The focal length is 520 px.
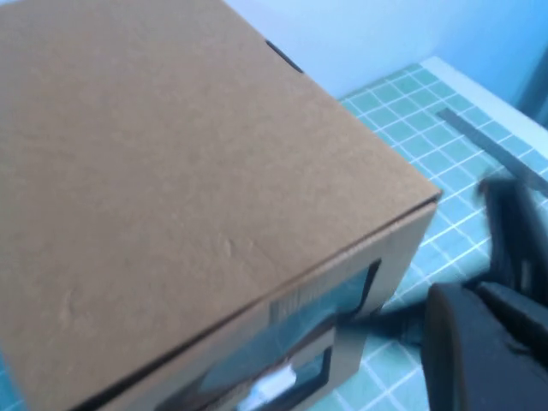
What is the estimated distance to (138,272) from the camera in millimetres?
276

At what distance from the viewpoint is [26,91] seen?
0.343 meters

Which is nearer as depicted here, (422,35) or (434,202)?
(434,202)

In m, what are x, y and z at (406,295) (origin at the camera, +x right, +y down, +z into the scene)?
(0.161, 0.098, 0.609)

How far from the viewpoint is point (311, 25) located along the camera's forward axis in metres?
0.682

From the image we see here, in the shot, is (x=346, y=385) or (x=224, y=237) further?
(x=346, y=385)

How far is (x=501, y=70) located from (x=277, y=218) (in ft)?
3.090

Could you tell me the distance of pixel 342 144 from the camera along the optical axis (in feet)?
1.147

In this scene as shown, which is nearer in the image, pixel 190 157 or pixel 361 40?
pixel 190 157

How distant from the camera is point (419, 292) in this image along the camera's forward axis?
2.016ft

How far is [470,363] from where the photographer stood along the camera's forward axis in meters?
0.084

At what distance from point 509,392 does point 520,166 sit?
0.759 metres

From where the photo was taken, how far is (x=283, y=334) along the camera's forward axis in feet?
1.114

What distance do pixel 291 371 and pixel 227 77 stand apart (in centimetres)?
22.1

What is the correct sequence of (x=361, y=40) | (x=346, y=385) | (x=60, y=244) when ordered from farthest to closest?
(x=361, y=40) → (x=346, y=385) → (x=60, y=244)

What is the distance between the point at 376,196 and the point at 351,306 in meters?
0.094

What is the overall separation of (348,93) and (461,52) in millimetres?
268

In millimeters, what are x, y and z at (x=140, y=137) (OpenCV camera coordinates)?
(-81, -48, 330)

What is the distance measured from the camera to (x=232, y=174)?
0.324 metres

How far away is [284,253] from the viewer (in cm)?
29.3

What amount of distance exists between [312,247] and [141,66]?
0.180m

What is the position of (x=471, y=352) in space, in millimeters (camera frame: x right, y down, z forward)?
(34, 23, 87)

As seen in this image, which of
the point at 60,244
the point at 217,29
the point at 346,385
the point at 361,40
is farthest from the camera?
the point at 361,40
